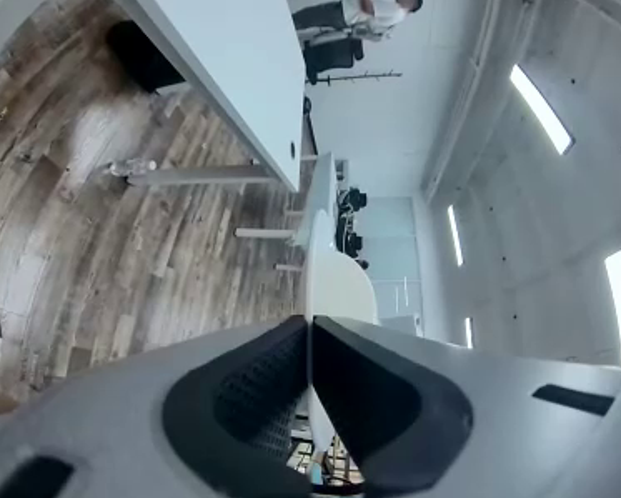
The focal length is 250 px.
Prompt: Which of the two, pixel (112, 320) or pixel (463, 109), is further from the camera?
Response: I think pixel (463, 109).

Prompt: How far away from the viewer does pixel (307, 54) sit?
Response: Pixel (307, 54) sits about 2.64 m away.

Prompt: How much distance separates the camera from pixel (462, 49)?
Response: Estimated at 2.49 m.

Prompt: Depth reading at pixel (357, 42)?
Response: Pixel (357, 42) sits about 2.53 m away.

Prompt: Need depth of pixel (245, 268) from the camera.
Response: Maybe 2.18 m.

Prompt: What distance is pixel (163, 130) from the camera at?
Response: Around 1.05 m.

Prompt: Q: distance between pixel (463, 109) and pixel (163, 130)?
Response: The distance is about 3.90 m.

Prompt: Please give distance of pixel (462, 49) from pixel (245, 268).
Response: Looks like 3.95 m.

